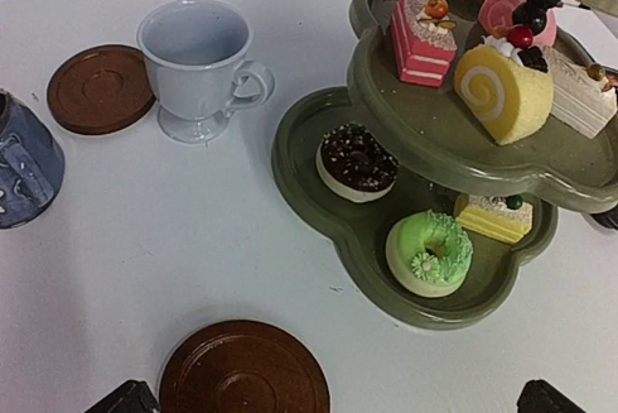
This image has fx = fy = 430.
With fingertips that can travel 8.1 cm in a straight line, would the gripper manage to reach the pink cake at (x=424, y=44)?
A. Yes B. No
B
Which direction, right or left, gets the brown coaster at (x=100, y=92) over to the pink cake at (x=424, y=44)?
A. right B. left
A
To bring the white mug at (x=194, y=42) to the brown coaster at (x=100, y=92), is the motion to the right or to the left in the image?
A. left B. right
A
Which way, closer to the camera or farther from it, must the brown coaster at (x=100, y=92) be carried to arrive at the pink cake at (x=424, y=44)?
A. farther B. closer
B
